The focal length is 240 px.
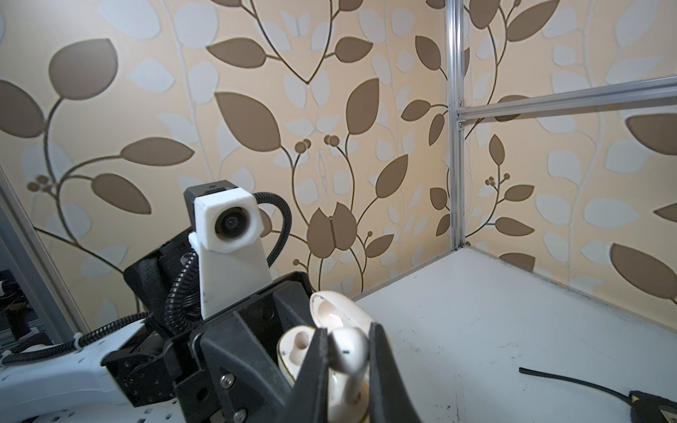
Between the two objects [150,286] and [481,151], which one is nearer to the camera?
[150,286]

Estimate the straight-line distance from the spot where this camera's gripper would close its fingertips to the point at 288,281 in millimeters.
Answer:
99

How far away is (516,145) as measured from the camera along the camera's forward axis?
2.111ft

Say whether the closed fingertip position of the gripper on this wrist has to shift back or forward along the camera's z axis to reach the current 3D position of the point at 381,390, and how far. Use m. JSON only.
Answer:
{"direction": "back", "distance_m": 0.031}

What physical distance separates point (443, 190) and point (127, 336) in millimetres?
833

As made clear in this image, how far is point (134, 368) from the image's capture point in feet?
0.721

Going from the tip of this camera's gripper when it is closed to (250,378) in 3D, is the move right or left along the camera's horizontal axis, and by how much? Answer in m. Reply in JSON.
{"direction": "left", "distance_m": 0.047}

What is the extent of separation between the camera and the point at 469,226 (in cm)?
84.3

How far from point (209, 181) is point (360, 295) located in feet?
1.680

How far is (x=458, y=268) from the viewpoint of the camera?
2.380 feet

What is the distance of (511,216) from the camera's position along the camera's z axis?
70.1 cm

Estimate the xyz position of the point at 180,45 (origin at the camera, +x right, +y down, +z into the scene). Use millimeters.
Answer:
(-317, -282, 449)

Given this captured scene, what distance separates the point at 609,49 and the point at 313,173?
643 mm

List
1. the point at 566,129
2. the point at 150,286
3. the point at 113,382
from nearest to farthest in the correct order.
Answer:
the point at 150,286 → the point at 113,382 → the point at 566,129

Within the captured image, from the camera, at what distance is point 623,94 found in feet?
1.437

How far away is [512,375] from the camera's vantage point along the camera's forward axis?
1.368 ft

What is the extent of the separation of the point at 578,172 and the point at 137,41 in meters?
0.927

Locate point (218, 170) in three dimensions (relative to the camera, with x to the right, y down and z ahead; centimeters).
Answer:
(-28.1, -7.1, 51.5)

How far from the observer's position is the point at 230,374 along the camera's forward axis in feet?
0.442

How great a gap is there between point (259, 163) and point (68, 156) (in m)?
0.314

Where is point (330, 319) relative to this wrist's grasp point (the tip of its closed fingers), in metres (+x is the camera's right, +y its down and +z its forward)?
(-0.008, 0.006, 0.031)

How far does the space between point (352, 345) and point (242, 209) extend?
10.3cm

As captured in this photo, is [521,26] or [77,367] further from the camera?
[521,26]

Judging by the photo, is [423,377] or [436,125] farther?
[436,125]

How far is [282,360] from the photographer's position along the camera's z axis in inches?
4.56

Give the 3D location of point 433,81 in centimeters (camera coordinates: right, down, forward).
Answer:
(26.0, -35.4, 72.6)

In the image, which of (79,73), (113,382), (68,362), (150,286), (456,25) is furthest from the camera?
(456,25)
